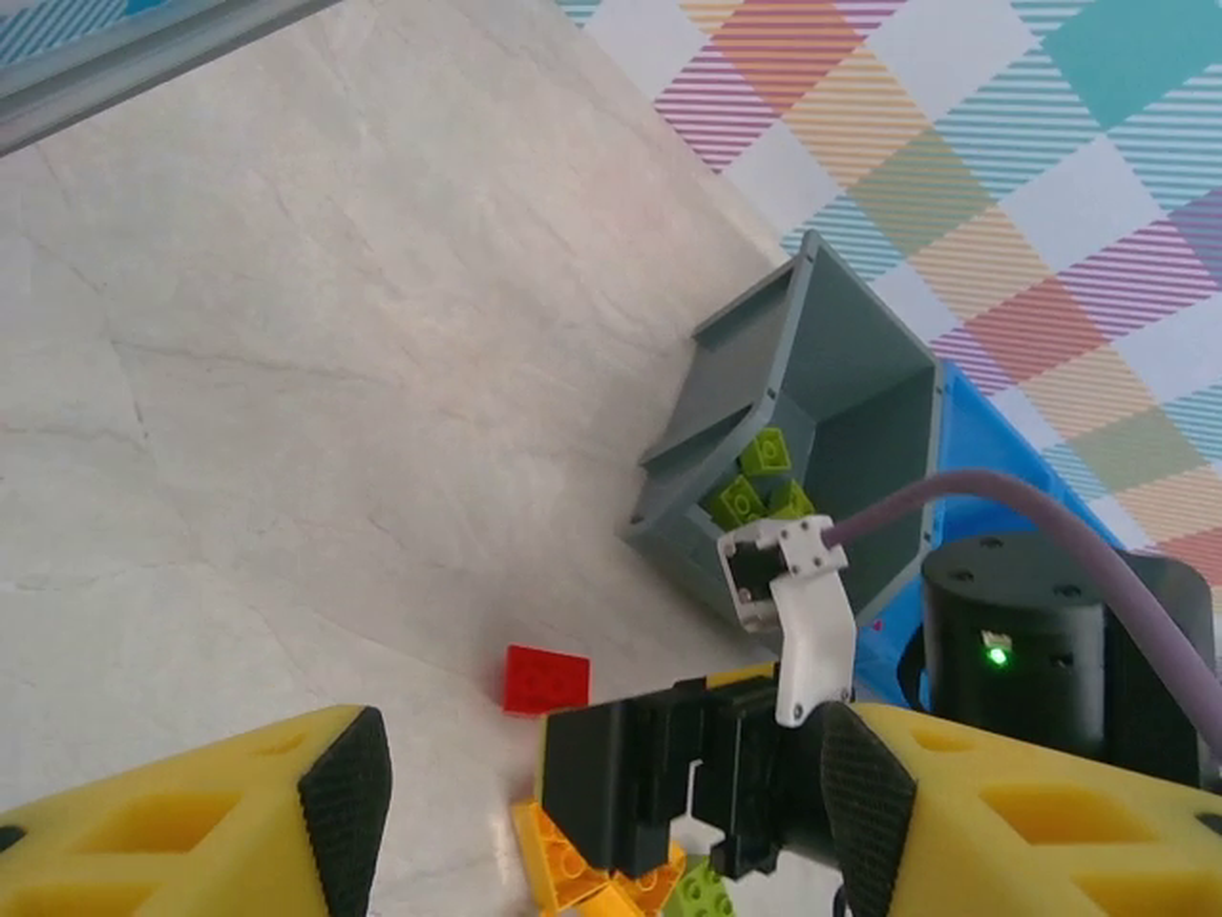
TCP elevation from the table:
10.8 inches
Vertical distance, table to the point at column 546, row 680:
0.8 inches
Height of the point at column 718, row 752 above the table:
6.0 inches
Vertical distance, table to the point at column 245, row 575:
0.0 inches
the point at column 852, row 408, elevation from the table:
1.5 inches
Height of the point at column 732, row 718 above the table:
6.4 inches
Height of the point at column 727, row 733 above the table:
6.3 inches
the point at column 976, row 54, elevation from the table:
8.5 inches
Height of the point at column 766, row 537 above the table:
6.7 inches
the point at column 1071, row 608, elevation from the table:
10.7 inches
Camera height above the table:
14.0 inches
